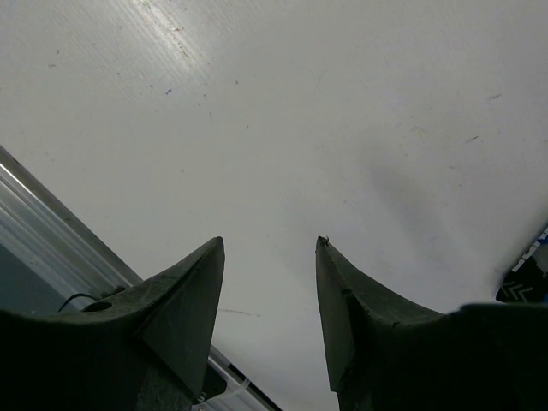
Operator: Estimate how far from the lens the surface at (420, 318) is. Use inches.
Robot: I'd estimate 1.5 in.
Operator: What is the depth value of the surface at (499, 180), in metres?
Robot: Depth: 0.302 m.
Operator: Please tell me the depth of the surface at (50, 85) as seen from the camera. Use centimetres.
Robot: 30.9 cm from the camera.
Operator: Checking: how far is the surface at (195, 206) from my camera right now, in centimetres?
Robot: 34.7 cm.
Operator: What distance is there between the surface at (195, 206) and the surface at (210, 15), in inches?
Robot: Approximately 6.9 in.
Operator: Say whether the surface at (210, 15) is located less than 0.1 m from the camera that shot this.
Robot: no
